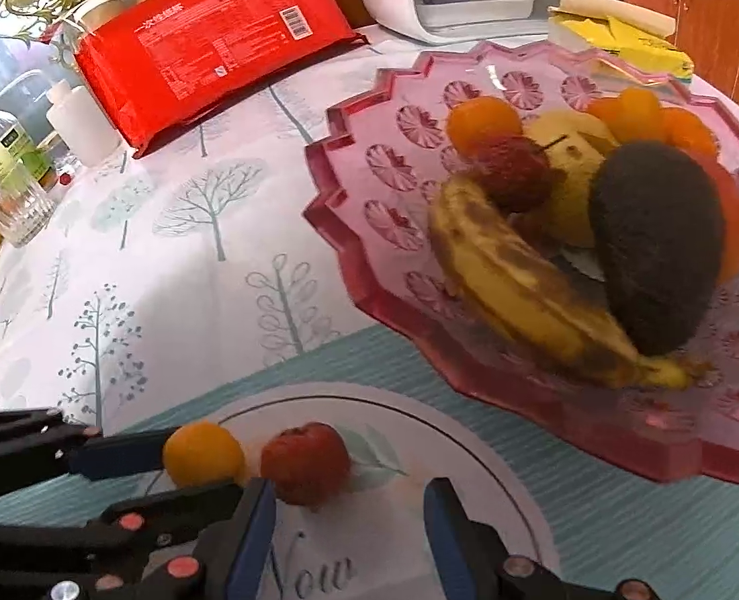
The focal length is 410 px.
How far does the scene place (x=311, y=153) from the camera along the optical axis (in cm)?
16.6

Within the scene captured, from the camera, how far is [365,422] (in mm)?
165

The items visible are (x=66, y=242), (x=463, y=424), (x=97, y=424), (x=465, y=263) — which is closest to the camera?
(x=465, y=263)

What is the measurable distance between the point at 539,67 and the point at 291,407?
0.859 ft

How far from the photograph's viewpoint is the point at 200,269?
244 mm

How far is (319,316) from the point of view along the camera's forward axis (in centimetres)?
20.3

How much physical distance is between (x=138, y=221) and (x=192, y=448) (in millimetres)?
242

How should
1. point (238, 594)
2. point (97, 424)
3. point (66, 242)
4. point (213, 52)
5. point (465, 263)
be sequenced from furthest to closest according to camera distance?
point (213, 52), point (66, 242), point (97, 424), point (465, 263), point (238, 594)

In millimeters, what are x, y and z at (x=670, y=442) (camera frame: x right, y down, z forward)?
(73, 29, 74)

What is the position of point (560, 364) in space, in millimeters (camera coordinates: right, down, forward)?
(55, 16, 108)

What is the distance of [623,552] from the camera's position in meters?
0.112

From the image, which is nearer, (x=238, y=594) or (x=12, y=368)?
(x=238, y=594)

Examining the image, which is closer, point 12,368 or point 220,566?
point 220,566

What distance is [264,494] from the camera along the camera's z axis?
0.098 m

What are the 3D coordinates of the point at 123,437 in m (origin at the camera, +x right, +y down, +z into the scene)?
(-0.101, 0.052, 0.139)

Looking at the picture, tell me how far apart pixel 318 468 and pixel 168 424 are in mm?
98

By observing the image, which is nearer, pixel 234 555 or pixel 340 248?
pixel 234 555

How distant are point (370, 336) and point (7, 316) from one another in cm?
36.4

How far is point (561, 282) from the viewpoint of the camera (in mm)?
115

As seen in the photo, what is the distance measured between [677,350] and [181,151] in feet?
1.372

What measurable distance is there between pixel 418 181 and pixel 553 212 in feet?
0.222

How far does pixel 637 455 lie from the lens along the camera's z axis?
7.4 cm

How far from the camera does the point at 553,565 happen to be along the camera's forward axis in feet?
0.382
